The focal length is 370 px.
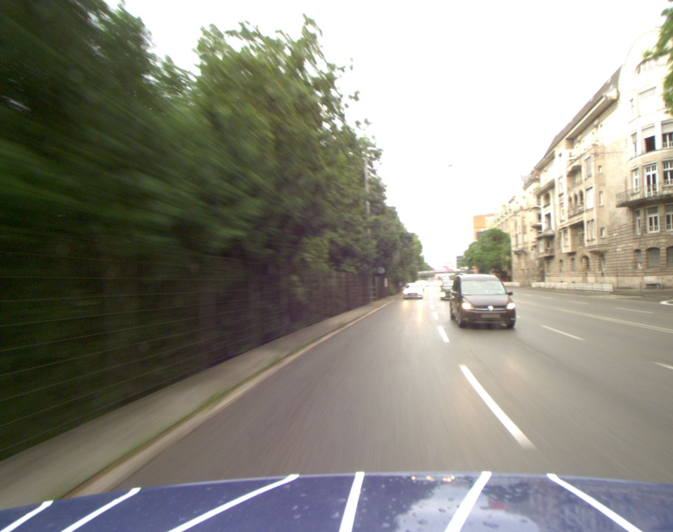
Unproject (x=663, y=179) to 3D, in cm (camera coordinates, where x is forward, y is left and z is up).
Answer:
(2943, -2697, 704)

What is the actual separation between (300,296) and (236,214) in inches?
226

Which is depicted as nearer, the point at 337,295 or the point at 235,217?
the point at 235,217

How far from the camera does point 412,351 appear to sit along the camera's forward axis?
28.9 feet

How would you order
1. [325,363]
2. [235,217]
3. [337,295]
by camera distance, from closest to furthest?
[235,217]
[325,363]
[337,295]

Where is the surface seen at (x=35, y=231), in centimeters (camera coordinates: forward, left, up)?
(318, 239, 26)

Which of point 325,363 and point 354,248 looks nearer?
point 325,363

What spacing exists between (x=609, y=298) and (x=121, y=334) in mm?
30615

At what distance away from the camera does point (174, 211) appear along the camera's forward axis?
204 inches

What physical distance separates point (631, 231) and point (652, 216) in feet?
7.93

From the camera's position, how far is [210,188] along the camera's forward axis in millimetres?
5690

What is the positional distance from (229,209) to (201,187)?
1.30 m

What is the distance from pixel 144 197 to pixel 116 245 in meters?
0.59

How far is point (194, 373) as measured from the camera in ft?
23.9

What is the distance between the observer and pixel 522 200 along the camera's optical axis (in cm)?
6949

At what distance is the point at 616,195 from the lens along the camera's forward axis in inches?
1379

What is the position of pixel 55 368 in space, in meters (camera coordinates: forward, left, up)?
(4.63, 3.33, -1.24)

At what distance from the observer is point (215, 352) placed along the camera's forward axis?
8244mm

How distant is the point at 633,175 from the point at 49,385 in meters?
41.6

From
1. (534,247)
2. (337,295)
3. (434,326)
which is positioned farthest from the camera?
(534,247)

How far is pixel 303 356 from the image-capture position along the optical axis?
26.9 feet

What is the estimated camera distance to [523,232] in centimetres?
6639

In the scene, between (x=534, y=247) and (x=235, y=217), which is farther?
(x=534, y=247)
